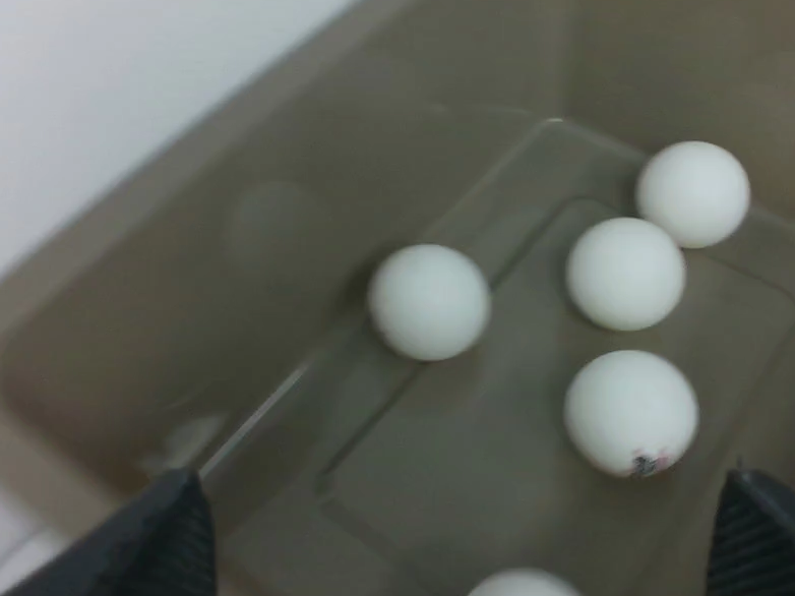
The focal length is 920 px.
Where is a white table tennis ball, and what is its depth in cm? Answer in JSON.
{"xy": [630, 399], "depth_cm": 26.7}
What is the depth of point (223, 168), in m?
0.253
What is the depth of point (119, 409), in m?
0.257
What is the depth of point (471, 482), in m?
0.287
